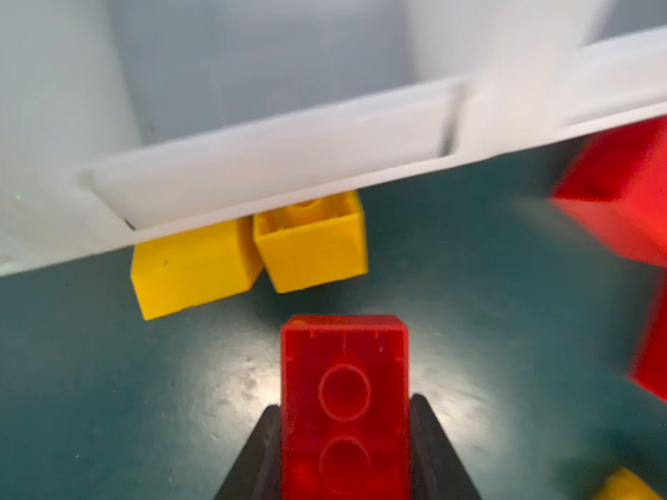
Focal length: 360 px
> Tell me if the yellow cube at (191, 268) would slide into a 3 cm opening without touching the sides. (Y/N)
Y
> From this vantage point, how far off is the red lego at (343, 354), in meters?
0.080 m
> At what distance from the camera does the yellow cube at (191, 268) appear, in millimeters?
100 mm
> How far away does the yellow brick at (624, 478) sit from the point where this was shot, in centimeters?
14.8 cm
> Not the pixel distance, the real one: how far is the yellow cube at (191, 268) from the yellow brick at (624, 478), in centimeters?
18.9 cm
